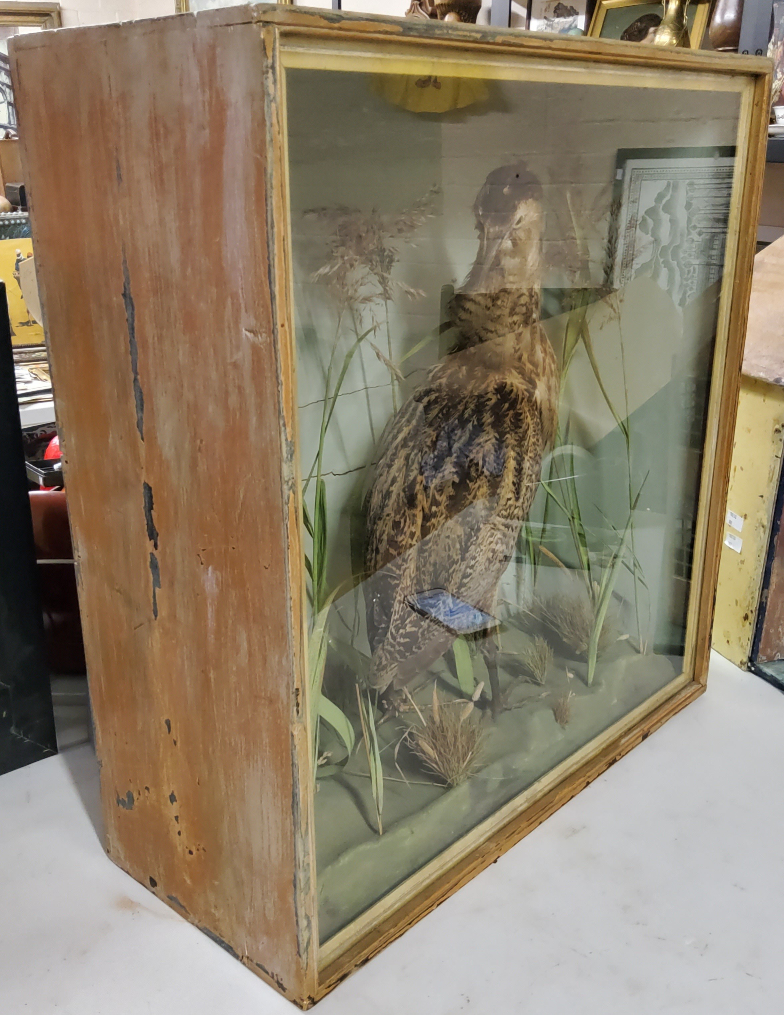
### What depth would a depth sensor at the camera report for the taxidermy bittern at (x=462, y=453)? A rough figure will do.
Close to 1.2m.

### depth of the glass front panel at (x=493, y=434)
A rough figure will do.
Maybe 1.3m.

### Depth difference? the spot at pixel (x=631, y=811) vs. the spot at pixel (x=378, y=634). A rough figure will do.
It's 0.2m deeper.

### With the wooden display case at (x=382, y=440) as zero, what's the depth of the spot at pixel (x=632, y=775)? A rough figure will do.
My estimate is 0.3m.

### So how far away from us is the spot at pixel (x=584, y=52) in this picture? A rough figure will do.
I'd estimate 1.1m.

